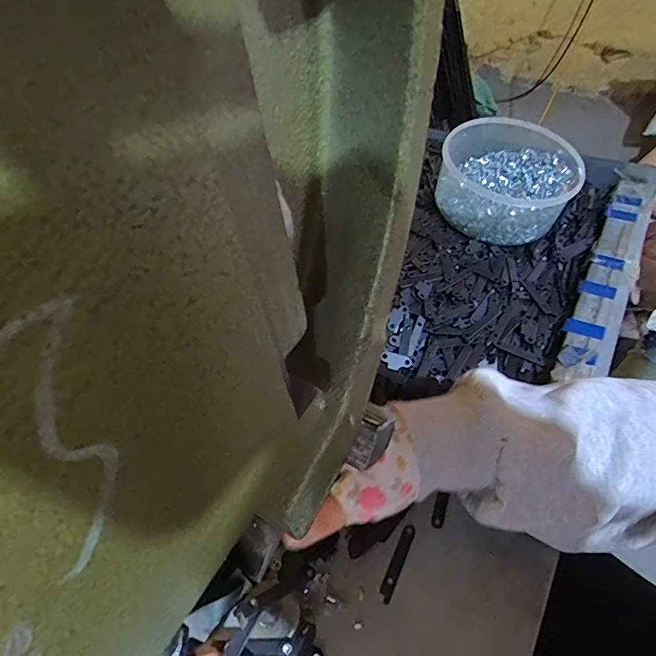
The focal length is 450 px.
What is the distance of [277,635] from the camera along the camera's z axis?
28.9cm

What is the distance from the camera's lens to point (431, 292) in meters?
0.459

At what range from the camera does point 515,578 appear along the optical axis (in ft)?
1.019

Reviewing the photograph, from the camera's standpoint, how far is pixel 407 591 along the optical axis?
31.2cm

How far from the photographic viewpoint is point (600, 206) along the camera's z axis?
0.527 meters

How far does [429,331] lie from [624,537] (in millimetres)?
213

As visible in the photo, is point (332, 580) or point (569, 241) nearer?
point (332, 580)

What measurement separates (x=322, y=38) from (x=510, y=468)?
9.43 inches

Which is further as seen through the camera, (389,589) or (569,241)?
(569,241)

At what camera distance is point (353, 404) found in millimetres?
166

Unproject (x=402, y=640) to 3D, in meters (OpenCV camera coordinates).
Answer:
(0.048, 0.202, 0.293)

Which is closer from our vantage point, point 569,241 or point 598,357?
point 598,357

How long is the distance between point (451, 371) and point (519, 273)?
14.8 cm

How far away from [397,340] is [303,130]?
312 mm

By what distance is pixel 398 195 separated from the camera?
0.136m

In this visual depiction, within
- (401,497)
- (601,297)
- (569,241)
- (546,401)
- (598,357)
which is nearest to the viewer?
(401,497)

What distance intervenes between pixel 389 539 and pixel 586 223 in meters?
0.414

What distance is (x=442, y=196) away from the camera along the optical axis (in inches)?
21.08

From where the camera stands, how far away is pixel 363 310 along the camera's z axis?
0.149m

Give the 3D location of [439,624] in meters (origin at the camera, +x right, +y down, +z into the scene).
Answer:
(0.074, 0.196, 0.299)

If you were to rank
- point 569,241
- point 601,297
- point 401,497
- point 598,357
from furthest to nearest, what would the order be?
1. point 569,241
2. point 601,297
3. point 598,357
4. point 401,497

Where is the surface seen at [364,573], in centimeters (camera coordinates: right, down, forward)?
(2.6, 17.4, 32.0)

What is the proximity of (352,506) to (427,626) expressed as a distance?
0.110 meters
